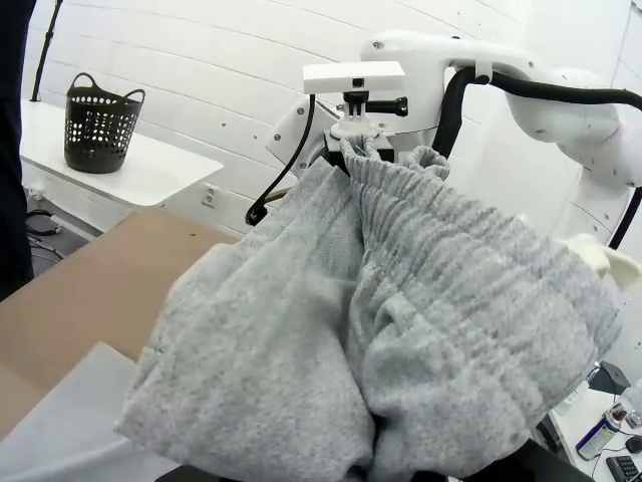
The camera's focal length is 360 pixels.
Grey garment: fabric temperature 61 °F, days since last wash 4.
Q1. Please estimate how far the spot at (409,16) lies from the white brick wall at (201,111). Use a full sentence.
A1. Measured point to point, the spot at (409,16) and the white brick wall at (201,111) are 3.5 ft apart.

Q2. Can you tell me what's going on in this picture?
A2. A white robot arm is holding up a piece of grey fabric with a gathered, elastic-looking band in a room with white walls, with tables and other items around it.

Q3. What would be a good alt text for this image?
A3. Robot arm holding a grey garment above a work table.

Q4. i need the depth for the white brick wall at (201,111)
Use a full sentence.
A4. Looking through the camera, the white brick wall at (201,111) is about 5.1 ft away.

Q5. Distance of the spot at (540,175) relative to the spot at (177,219)? Use a full sentence.
A5. The distance from the spot at (177,219) to the spot at (540,175) is 5.3 ft.

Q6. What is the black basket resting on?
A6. A white table

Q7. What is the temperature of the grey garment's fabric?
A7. The grey garment's fabric is at 61 °F.

